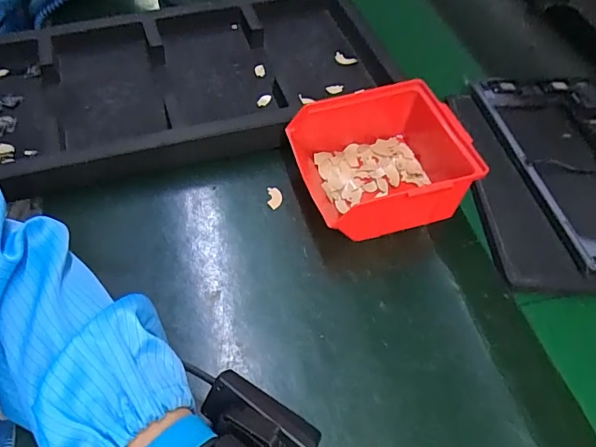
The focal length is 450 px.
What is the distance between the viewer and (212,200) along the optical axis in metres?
0.420

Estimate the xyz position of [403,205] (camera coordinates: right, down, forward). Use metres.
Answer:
(0.081, -0.014, 0.362)

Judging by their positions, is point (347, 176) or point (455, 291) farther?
point (347, 176)

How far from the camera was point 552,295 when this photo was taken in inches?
15.51

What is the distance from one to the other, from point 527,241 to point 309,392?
0.236m

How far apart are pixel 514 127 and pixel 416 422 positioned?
33.7cm

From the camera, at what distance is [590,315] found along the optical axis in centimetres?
38.8

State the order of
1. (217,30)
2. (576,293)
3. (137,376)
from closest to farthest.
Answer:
1. (137,376)
2. (576,293)
3. (217,30)

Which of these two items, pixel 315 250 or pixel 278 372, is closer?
pixel 278 372

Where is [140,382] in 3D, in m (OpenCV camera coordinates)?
(-0.087, 0.087, 0.234)

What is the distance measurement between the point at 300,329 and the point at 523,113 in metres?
0.356

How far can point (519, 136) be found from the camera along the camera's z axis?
49.7cm

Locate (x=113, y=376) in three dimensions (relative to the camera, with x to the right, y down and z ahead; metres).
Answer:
(-0.100, 0.083, 0.230)

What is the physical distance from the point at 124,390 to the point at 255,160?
0.899ft

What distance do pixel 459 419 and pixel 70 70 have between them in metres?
0.512

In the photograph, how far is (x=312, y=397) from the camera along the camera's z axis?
323 millimetres

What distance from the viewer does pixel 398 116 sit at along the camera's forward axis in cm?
45.1

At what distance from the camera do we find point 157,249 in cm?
38.0

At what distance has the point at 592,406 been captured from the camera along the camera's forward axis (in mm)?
350

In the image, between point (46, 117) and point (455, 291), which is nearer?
point (455, 291)

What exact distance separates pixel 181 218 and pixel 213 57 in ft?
0.741

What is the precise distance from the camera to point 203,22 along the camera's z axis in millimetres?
546

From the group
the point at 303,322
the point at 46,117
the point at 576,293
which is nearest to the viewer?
the point at 303,322
